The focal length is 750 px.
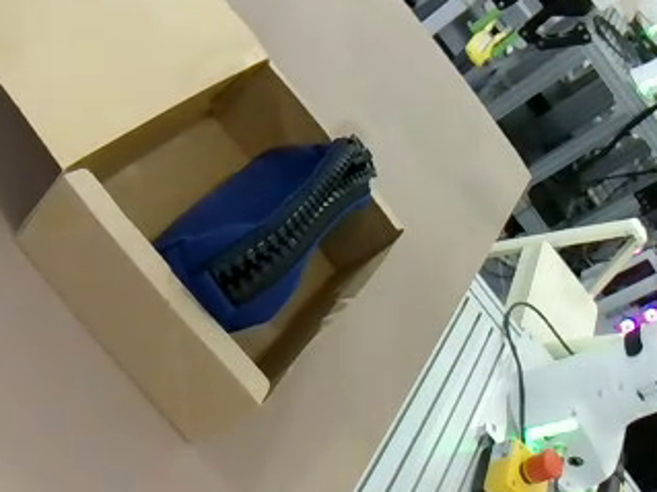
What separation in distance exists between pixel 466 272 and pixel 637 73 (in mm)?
1943

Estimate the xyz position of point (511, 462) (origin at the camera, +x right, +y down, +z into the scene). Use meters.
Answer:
(0.221, 0.257, 0.852)

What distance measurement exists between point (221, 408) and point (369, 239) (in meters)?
0.222

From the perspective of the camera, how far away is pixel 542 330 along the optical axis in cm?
113.6

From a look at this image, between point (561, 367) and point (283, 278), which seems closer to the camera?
point (283, 278)

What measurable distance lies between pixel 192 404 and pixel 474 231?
0.485 m

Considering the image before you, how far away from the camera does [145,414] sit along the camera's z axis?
0.476 meters

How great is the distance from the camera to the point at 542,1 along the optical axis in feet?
2.304

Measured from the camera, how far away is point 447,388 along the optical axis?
0.910m

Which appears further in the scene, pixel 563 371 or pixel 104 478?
pixel 563 371

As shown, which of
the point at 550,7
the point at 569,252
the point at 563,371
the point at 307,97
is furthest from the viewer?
the point at 569,252

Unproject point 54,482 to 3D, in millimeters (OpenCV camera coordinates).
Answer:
(-165, 139, 411)

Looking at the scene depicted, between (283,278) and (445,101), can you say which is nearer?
(283,278)

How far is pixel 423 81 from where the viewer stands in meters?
0.944

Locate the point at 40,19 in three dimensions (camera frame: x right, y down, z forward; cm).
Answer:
(-18.8, -15.1, 45.2)

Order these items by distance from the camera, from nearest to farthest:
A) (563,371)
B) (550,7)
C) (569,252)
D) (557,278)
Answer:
1. (550,7)
2. (563,371)
3. (557,278)
4. (569,252)

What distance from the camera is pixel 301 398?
0.574 metres

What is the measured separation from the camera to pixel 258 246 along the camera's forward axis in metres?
0.425

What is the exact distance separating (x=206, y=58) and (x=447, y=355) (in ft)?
1.779

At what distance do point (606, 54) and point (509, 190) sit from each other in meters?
1.561

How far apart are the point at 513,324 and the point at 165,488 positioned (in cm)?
72.9

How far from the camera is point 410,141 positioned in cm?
85.4

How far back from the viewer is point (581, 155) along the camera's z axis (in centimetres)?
243.9
